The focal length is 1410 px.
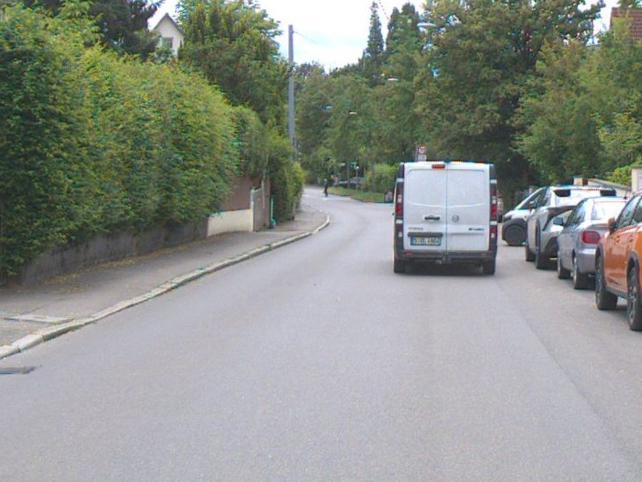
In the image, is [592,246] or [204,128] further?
[204,128]

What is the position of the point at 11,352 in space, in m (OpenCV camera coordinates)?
(-2.90, 1.00, 13.69)

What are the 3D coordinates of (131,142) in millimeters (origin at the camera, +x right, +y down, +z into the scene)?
(-3170, -1586, 24049)

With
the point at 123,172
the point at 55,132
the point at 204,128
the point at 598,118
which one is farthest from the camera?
the point at 598,118

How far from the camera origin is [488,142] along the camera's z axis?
75.5 metres

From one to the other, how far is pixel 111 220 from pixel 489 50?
50418 millimetres

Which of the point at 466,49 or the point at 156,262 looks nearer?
the point at 156,262

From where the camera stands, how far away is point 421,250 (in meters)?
24.1

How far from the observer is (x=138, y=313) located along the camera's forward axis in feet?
60.8

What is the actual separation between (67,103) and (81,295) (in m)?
2.66

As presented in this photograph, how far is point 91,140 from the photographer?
2164 centimetres

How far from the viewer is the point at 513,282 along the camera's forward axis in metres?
22.9

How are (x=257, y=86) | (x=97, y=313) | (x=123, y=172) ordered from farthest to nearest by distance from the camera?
1. (x=257, y=86)
2. (x=123, y=172)
3. (x=97, y=313)

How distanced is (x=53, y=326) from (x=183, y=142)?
1420 centimetres

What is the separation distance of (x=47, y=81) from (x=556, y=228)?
1064cm

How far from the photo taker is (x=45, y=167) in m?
20.0

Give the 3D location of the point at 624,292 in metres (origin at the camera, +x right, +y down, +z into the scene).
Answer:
(3.69, 0.60, 16.92)

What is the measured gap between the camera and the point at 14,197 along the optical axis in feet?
66.0

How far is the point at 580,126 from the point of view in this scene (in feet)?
189

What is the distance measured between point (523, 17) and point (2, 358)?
6063cm

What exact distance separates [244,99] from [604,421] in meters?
36.1

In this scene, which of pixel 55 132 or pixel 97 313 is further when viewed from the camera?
pixel 55 132

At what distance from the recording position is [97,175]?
2216 centimetres
